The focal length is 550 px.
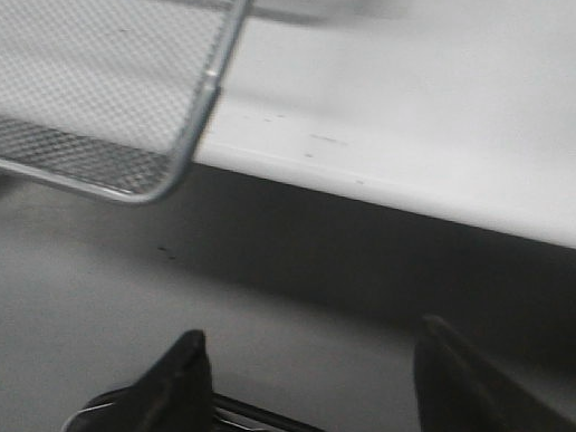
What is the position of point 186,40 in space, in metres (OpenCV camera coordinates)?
(-0.059, -0.102, 0.324)

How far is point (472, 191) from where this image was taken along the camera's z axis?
27.5 centimetres

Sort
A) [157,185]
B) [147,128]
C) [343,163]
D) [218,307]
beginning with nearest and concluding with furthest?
[157,185]
[343,163]
[147,128]
[218,307]

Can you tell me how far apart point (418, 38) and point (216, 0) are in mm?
120

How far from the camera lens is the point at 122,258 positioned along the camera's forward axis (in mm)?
1125

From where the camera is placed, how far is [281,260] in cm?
104.8

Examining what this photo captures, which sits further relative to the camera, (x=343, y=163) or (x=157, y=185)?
(x=343, y=163)

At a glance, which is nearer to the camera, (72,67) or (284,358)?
(72,67)

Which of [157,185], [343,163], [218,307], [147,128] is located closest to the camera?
[157,185]

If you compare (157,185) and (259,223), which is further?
(259,223)

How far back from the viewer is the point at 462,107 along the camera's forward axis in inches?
11.20

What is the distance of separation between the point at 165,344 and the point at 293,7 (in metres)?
0.871

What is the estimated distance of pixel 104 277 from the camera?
44.27 inches

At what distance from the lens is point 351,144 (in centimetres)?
29.2

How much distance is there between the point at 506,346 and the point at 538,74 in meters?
0.763

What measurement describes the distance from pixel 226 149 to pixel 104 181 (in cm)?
9.9

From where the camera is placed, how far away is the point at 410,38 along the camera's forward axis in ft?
0.976

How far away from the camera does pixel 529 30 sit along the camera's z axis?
28.6 centimetres

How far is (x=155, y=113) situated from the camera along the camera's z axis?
31.8cm

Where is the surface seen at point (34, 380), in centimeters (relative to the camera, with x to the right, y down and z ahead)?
(-49.8, 32.2, 110.5)

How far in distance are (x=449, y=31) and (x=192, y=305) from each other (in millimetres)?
869

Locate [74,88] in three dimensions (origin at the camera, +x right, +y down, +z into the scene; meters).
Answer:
(-0.126, -0.075, 0.332)

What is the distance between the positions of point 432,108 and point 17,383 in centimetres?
109.3
